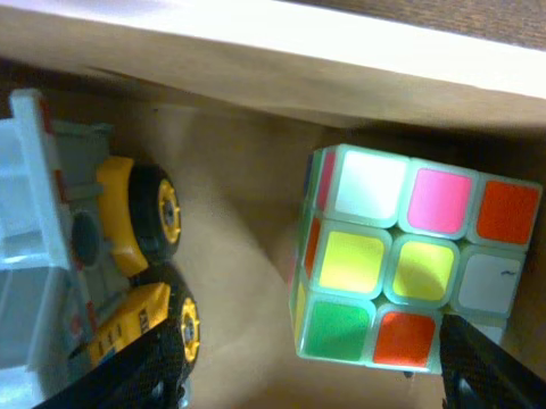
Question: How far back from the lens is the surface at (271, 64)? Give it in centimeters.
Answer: roughly 5.7 centimeters

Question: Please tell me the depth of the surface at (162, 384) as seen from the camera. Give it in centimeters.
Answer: roughly 8.4 centimeters

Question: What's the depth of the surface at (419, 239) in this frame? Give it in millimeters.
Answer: roughly 95 millimeters

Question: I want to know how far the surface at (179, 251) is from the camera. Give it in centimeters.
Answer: roughly 14.9 centimeters

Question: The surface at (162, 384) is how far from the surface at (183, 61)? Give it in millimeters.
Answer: roughly 69 millimeters

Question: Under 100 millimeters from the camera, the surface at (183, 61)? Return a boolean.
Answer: true

